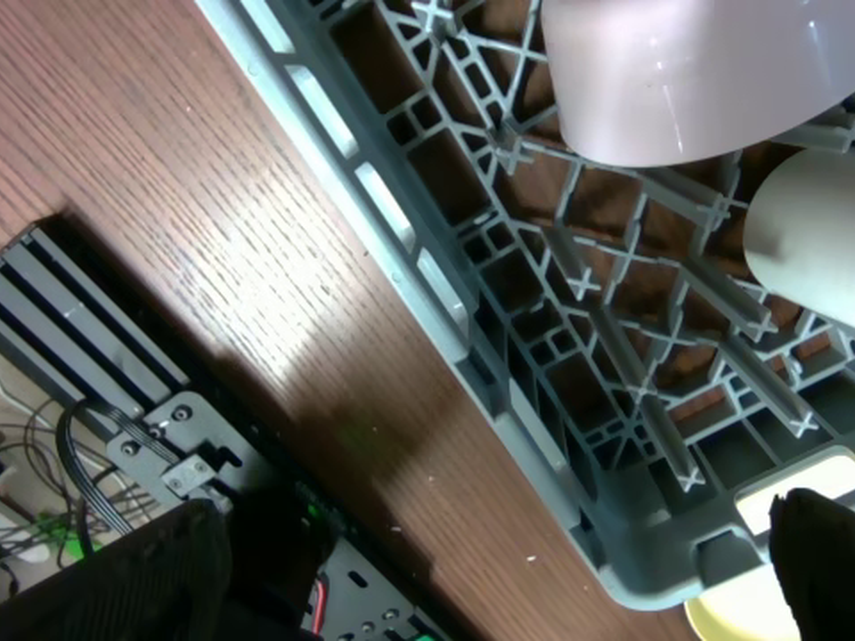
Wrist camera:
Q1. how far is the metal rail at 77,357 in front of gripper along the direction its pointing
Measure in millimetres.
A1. 188 millimetres

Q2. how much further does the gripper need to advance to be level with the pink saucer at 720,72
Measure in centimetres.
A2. 9.9 centimetres

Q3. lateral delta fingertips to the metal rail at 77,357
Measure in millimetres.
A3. left 214 millimetres

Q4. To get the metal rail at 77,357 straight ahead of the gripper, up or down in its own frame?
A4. down

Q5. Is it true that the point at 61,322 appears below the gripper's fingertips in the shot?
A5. no

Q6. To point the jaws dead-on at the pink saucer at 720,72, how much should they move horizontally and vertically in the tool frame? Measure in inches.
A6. right 2.5 inches, then up 2.5 inches

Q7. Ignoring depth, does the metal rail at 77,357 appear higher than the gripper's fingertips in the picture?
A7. yes

